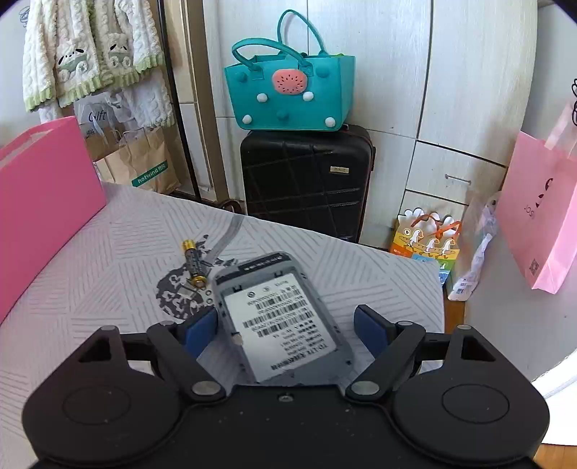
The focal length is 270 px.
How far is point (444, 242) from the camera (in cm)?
78.5
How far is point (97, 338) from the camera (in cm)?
7.2
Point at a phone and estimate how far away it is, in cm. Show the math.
Pixel: (280, 318)
Edges: (235, 350), (323, 302)
Apparent size = √((323 - 235)² + (350 - 302)²) = 100 px
Real size ≈ 5.8 cm
Distance from the camera = focal length · real size / apparent size = 270 · 5.8 / 100 = 15.7 cm
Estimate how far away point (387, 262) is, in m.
0.185
